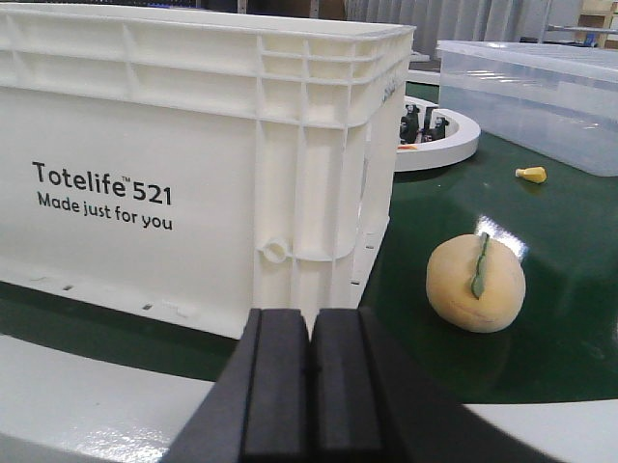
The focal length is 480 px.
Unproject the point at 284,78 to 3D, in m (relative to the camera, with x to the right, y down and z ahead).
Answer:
(-0.014, -0.082, 0.285)

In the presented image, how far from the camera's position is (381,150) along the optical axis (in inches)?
18.94

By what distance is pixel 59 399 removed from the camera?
26.8 cm

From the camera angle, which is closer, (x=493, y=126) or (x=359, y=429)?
(x=359, y=429)

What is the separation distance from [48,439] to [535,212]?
0.614 meters

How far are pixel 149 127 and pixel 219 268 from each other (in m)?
0.113

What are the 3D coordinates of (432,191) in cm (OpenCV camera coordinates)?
(18.3, -3.7, 70.4)

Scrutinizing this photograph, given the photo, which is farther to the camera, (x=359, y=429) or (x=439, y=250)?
(x=439, y=250)

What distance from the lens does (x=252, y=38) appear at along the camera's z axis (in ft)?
0.925

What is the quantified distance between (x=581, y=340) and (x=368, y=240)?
0.704ft

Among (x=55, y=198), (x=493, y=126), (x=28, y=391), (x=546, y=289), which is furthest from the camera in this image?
(x=493, y=126)

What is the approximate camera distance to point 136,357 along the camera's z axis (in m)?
0.337

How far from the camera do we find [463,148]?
2.709 ft

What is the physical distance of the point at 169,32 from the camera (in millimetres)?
295

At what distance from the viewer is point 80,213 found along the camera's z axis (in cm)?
37.3

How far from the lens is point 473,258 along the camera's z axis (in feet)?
1.247

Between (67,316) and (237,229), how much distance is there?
6.15 inches
